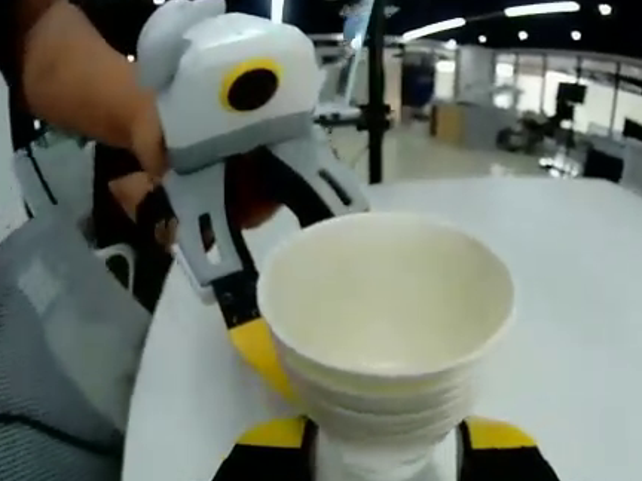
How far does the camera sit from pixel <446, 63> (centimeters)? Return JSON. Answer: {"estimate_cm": 476.9}
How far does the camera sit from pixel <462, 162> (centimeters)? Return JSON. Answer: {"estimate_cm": 395.9}
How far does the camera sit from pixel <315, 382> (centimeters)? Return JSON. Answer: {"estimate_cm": 6.7}
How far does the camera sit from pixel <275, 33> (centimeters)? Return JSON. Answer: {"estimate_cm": 11.7}
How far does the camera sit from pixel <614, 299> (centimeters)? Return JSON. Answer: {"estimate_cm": 24.4}
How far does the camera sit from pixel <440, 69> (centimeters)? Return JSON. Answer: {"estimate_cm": 485.5}
